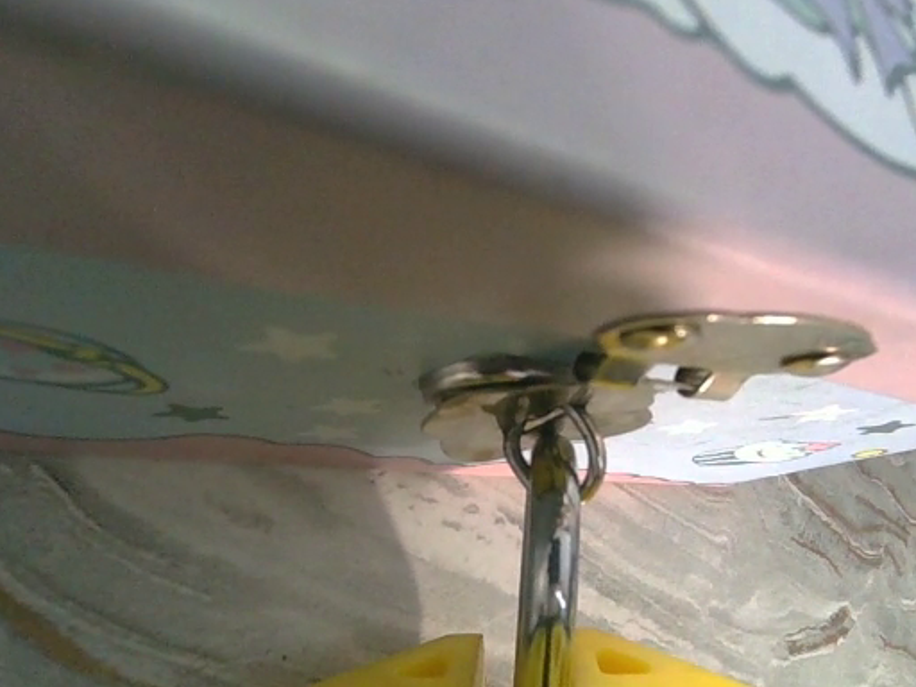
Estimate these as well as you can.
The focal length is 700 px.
Would the centre of the photo get closer to the hasp at [641, 355] if the hasp at [641, 355] were nudged slightly leftward?

yes

Which way should the camera pan to bring the hasp at [641, 355] to the middle of the frame: left or right?

right

Pulled directly away from the camera, would the padlock at [546, 568] lead the way ahead of the hasp at [641, 355]?

yes

If you swept your eyes up from the bottom edge of the picture, which of the padlock at [546, 568] or the hasp at [641, 355] would you come to first?

the padlock

